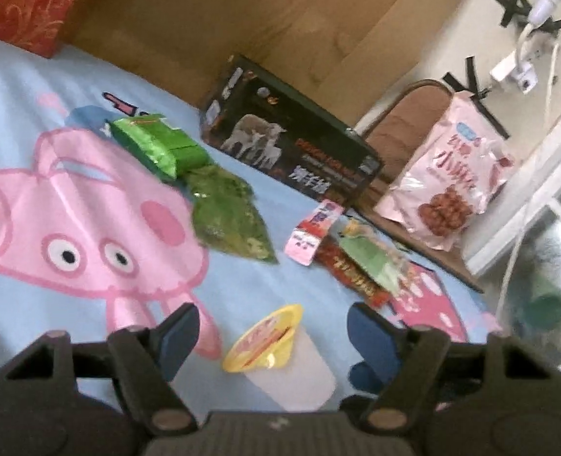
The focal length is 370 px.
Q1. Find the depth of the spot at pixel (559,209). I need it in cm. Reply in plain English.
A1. The spot at pixel (559,209) is at a depth of 60.9 cm.

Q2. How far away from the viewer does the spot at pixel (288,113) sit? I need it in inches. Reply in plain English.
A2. The depth of the spot at pixel (288,113) is 13.6 in.

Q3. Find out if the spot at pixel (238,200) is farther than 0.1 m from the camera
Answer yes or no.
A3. Yes.

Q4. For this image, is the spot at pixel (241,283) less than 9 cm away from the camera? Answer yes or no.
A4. No.

